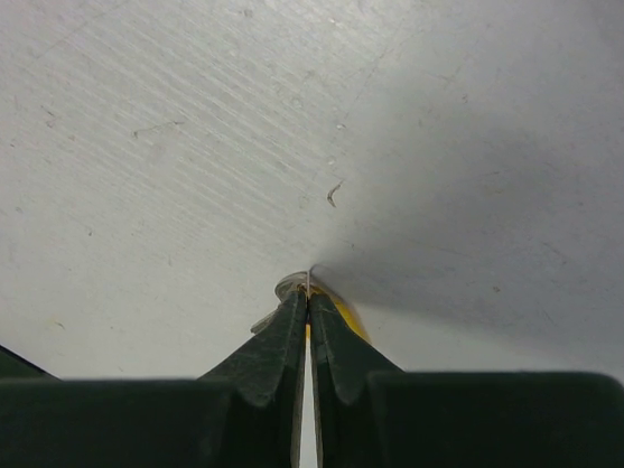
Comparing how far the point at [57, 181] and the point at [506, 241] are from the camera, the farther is the point at [57, 181].
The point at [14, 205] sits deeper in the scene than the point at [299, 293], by 2 inches.
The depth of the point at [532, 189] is 4 inches.
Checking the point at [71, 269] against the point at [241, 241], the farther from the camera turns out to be the point at [71, 269].
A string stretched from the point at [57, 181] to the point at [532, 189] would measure 7 inches.
